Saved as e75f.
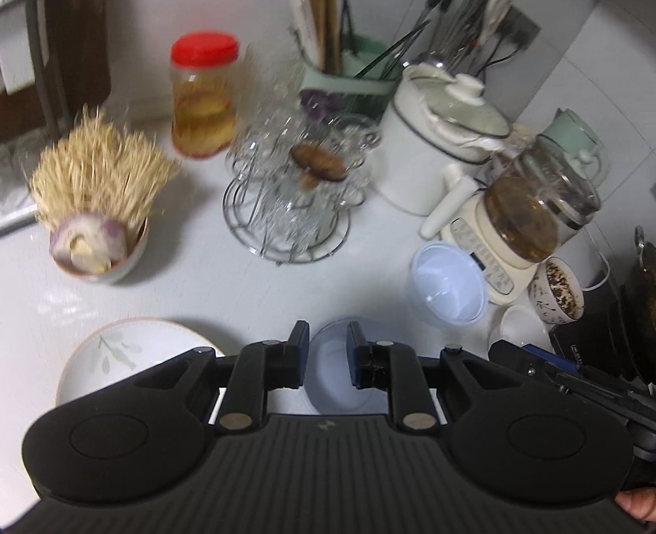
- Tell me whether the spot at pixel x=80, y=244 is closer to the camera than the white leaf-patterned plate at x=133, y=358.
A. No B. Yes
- B. Yes
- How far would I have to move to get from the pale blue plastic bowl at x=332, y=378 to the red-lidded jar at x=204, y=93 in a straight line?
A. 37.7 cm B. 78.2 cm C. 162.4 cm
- A. 37.7 cm
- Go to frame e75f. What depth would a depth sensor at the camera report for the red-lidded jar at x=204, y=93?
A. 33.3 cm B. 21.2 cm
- A. 33.3 cm
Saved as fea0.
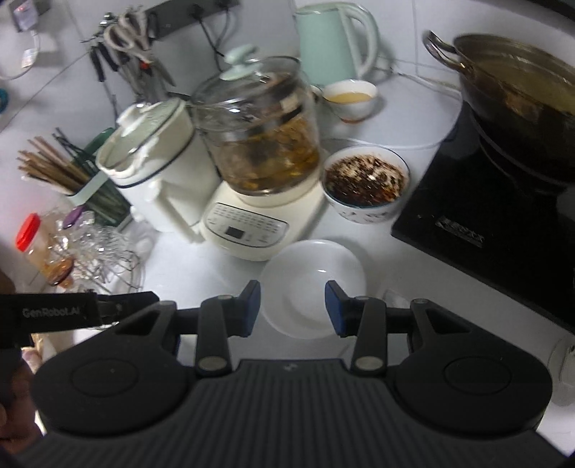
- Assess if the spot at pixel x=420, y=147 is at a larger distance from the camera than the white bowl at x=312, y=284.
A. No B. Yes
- B. Yes
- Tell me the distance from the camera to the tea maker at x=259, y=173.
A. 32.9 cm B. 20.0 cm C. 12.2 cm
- A. 32.9 cm
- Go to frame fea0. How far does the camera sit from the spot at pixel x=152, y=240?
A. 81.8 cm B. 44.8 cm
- B. 44.8 cm
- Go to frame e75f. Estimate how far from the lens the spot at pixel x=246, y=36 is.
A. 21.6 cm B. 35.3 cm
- B. 35.3 cm
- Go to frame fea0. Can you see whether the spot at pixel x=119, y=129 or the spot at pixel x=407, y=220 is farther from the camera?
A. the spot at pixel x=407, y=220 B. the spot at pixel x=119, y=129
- B. the spot at pixel x=119, y=129
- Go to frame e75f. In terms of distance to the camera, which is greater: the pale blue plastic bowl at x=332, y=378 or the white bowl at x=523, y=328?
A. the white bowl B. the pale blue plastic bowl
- A. the white bowl
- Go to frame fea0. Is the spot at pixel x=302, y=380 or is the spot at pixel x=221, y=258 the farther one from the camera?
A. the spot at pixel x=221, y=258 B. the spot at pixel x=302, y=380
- A. the spot at pixel x=221, y=258
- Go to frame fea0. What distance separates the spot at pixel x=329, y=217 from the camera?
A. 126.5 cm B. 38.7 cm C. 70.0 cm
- B. 38.7 cm
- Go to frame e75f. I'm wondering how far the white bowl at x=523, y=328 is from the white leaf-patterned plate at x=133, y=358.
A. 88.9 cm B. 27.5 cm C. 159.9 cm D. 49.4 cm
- D. 49.4 cm
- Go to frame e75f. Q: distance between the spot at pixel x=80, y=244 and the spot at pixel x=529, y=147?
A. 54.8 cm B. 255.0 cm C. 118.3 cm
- A. 54.8 cm
